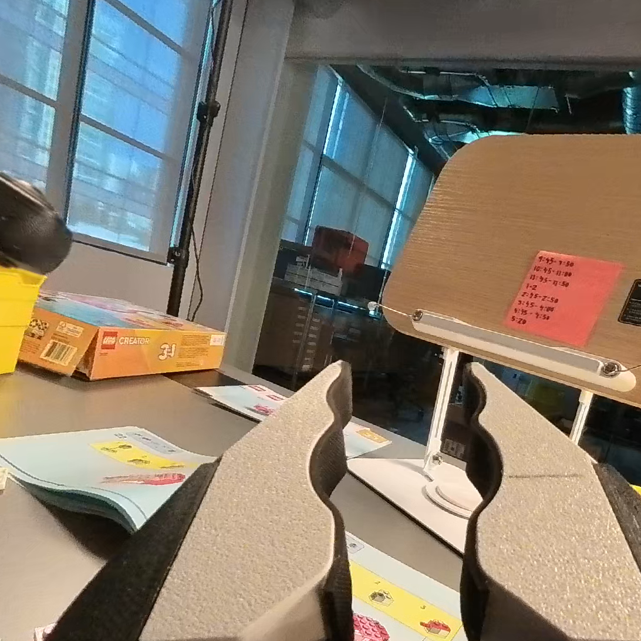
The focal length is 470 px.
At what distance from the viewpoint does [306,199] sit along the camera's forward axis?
16.130 ft

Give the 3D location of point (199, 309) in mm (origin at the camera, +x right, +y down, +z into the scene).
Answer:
(-855, -6, 3984)

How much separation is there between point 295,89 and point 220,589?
4228mm

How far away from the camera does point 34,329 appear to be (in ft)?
1.881

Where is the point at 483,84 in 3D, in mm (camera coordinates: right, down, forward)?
(1298, -1711, 3788)

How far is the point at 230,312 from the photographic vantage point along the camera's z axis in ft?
12.529

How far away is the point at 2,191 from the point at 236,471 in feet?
0.536

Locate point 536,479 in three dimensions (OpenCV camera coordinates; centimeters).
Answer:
(4.1, 3.0, 7.9)

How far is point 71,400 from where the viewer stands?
49.8cm

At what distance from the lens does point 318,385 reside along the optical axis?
120mm

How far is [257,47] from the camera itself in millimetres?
3889

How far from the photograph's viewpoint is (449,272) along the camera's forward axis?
1.581ft

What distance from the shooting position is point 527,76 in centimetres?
349.2

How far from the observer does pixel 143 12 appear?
359.4 cm
